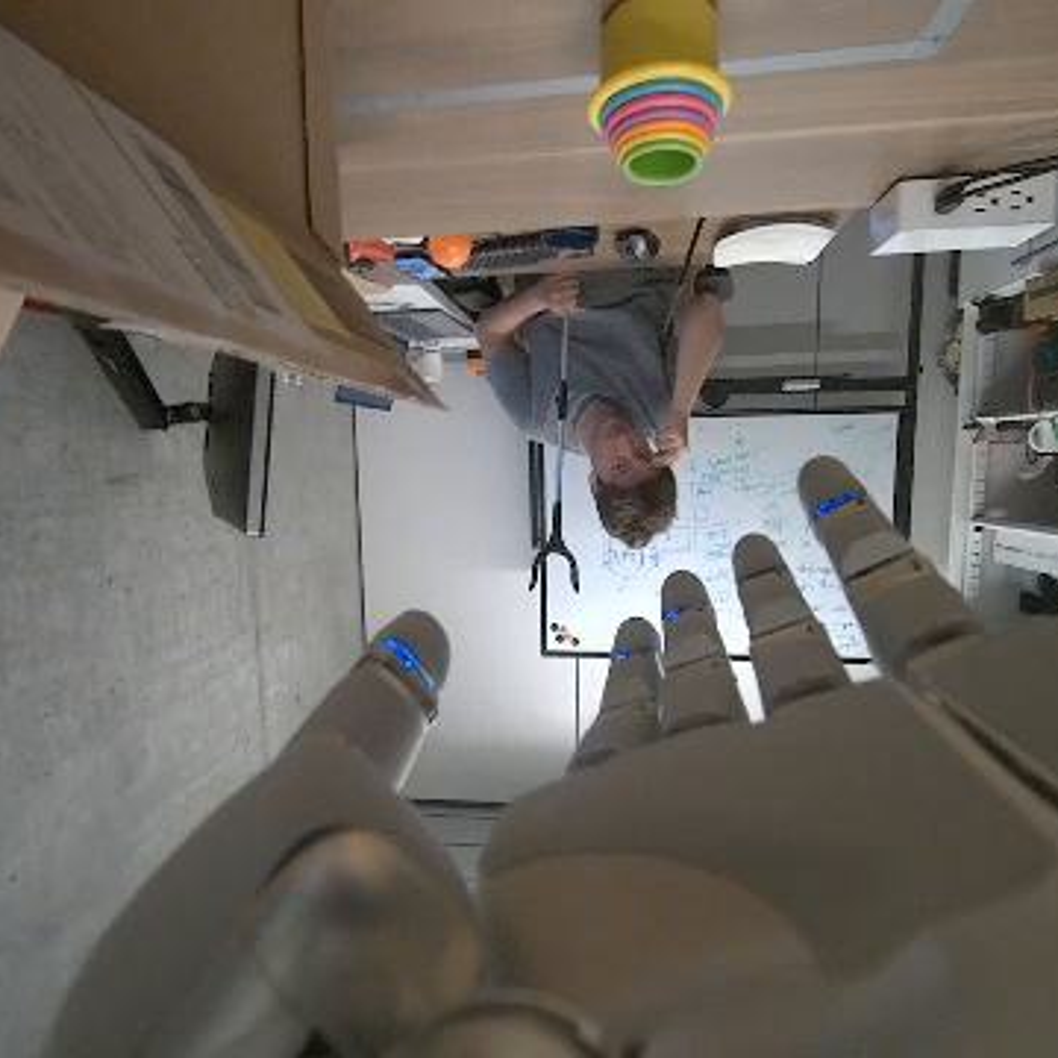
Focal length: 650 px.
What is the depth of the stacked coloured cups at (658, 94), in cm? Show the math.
True size ≈ 8.0 cm
Endpoints: (592, 94), (730, 94)
Size in the image = 730 − 592 = 138 px
Distance from the camera = focal length × true size ÷ size in the image = 650 × 8.0 ÷ 138 = 37.7 cm
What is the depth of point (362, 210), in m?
0.672
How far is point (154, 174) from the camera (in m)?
0.211
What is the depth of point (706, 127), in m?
0.384
